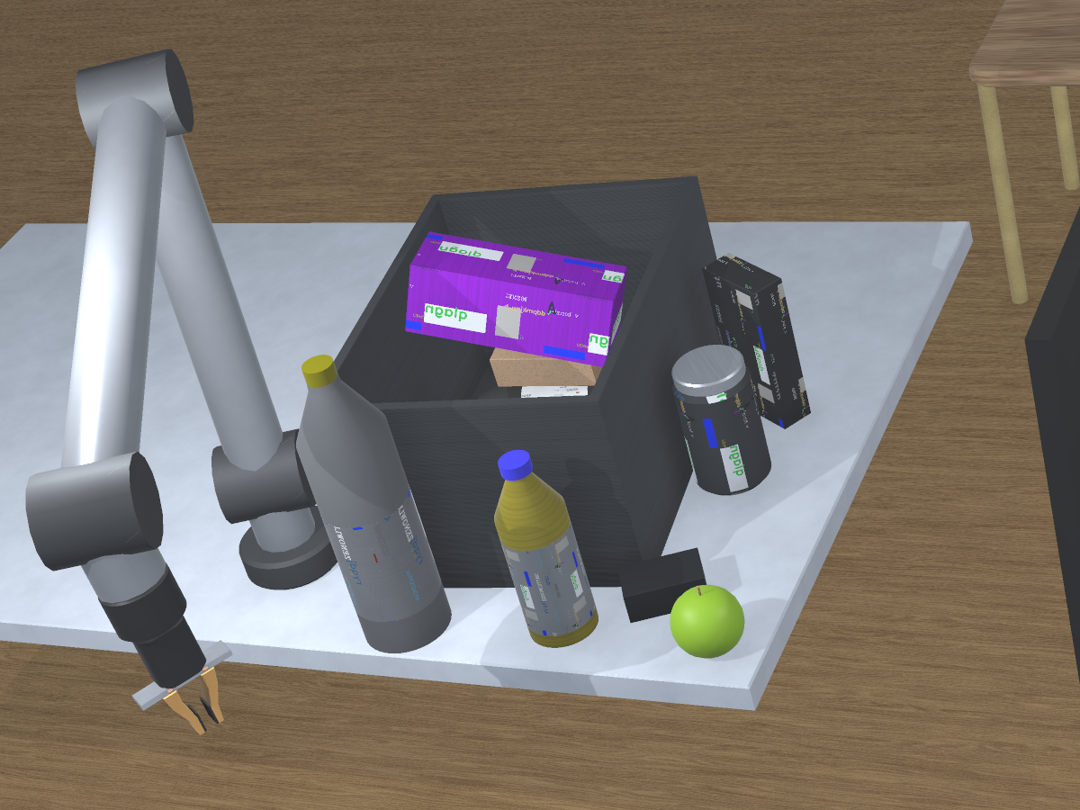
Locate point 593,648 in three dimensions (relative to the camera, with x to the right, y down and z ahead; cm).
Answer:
(5.0, 22.9, 229.5)

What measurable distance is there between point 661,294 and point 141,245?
1.791 ft

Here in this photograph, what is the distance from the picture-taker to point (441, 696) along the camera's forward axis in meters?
3.768

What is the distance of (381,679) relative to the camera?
383.9cm

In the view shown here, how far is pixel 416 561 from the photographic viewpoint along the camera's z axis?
91.32 inches

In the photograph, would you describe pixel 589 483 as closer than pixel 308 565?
Yes

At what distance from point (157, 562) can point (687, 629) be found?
1.647 feet

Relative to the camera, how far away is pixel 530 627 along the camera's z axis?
7.593 ft

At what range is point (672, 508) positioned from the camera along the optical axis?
2.426 m

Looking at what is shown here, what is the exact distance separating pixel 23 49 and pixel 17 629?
4058 millimetres

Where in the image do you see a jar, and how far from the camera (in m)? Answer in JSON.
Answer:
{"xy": [721, 419], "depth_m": 2.383}

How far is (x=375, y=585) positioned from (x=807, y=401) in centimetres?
50.6

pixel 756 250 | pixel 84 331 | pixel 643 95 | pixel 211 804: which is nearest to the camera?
pixel 84 331

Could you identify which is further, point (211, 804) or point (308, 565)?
point (211, 804)

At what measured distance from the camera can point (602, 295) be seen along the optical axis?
7.781 ft

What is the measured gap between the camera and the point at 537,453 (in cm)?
229.1

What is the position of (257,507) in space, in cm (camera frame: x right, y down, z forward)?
(-28.2, 10.2, 244.8)

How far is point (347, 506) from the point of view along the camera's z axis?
7.427 feet
